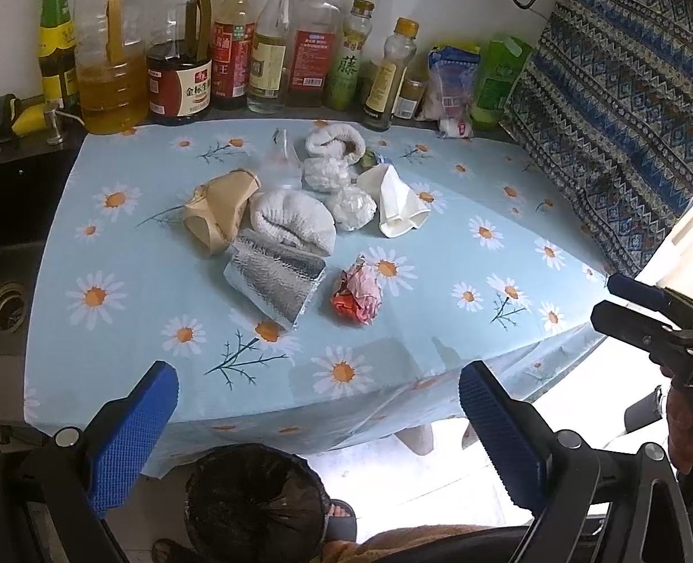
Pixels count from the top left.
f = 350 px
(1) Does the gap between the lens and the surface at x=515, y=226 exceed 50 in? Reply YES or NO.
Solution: NO.
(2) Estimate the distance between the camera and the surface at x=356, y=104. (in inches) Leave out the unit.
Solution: 23.1
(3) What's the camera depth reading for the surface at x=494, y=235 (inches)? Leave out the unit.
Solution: 18.5
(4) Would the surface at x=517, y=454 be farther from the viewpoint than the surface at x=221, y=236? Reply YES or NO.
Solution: NO.
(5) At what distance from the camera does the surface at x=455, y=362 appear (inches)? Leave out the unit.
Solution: 13.2
